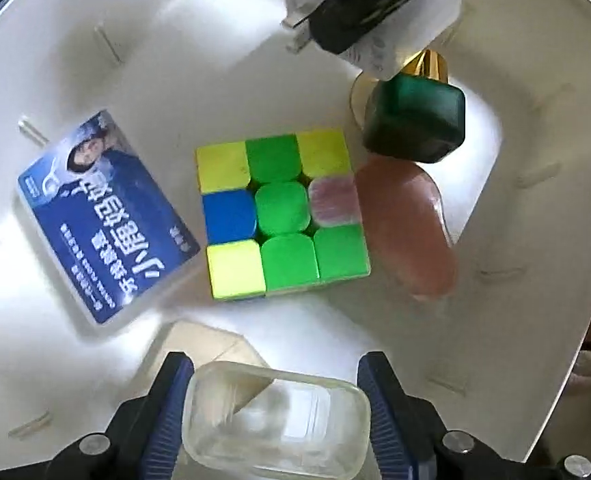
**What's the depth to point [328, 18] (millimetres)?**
129

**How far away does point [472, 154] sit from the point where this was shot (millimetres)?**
207

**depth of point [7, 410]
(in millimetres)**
149

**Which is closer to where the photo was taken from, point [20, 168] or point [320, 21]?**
point [320, 21]

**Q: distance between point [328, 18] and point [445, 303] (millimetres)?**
136

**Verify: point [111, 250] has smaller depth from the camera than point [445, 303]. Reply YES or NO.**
YES

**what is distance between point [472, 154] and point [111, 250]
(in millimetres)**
182

